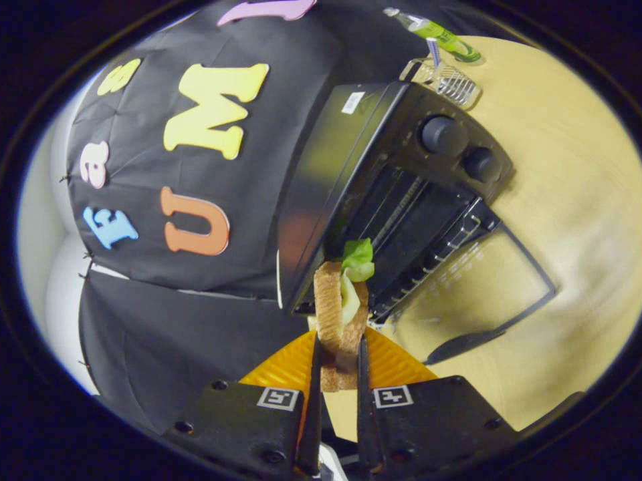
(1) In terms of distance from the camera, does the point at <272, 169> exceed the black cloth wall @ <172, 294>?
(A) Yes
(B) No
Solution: B
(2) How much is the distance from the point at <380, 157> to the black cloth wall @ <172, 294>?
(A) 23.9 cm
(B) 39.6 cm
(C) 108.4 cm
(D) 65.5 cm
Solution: C
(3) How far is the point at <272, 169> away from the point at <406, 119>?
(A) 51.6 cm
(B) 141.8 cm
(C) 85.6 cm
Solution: A
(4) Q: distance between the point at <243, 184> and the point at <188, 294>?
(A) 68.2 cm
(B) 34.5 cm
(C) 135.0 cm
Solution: A
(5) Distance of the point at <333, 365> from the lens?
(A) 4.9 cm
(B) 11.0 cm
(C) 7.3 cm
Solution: B
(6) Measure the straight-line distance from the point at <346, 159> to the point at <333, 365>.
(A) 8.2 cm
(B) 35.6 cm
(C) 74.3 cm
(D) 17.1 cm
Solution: D
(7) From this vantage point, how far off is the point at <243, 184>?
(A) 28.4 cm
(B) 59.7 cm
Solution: B
